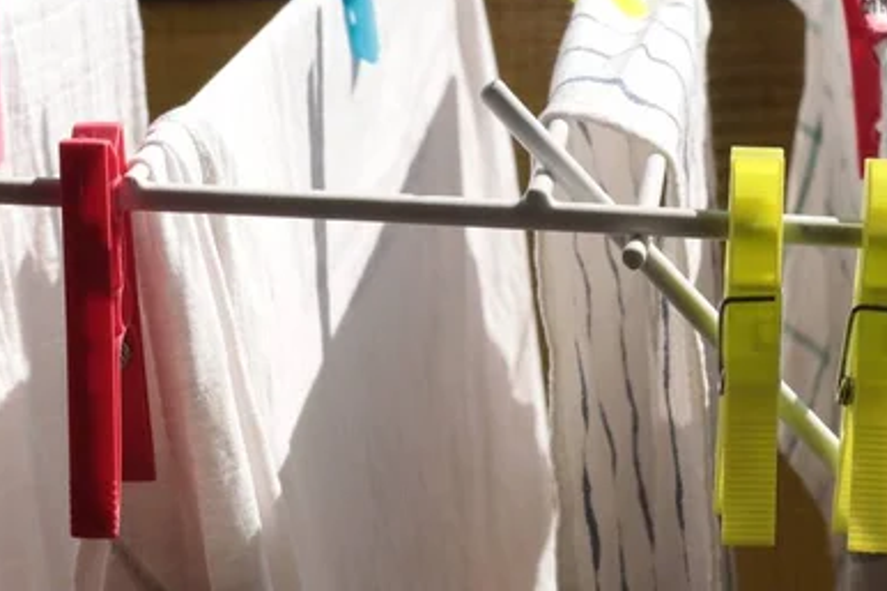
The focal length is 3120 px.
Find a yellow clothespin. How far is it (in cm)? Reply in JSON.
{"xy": [752, 350], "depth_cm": 57.7}
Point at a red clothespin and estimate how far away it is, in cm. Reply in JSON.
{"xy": [99, 332], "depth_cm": 59.2}
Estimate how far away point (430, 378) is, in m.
0.802
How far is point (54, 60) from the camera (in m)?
0.770
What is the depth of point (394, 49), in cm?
80.6
